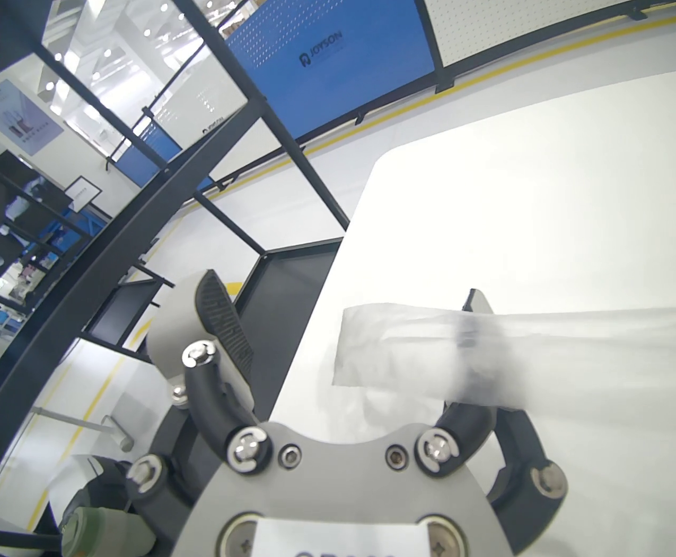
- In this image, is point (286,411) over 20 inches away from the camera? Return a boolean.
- false
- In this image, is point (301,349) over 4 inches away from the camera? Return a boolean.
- true
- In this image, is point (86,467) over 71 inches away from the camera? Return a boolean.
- false
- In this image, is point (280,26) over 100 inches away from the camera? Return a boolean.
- false
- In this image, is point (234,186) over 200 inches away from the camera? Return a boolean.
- false
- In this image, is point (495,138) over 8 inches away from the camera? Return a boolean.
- true
